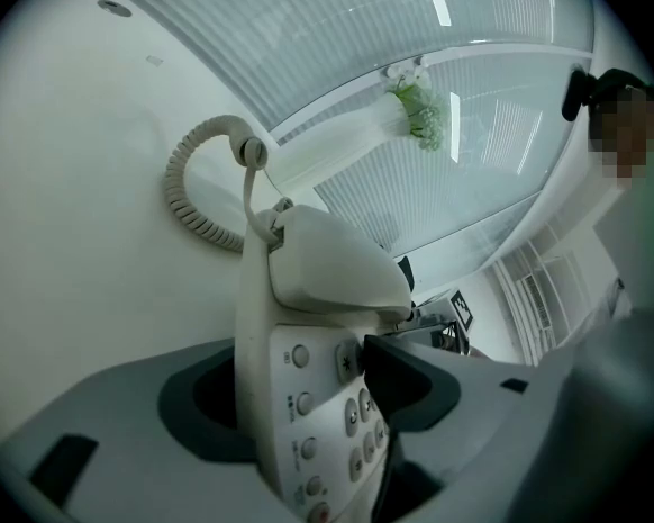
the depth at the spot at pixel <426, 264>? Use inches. Approx. 56.0 inches.
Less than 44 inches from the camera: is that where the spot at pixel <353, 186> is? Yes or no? Yes.
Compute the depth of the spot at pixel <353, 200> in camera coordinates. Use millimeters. Approx. 591 millimeters.
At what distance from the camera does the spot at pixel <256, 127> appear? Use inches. Approx. 10.6 inches.
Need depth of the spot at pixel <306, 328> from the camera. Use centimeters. Approx. 6.6 centimeters.
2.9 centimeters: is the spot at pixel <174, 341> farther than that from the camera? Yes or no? Yes.
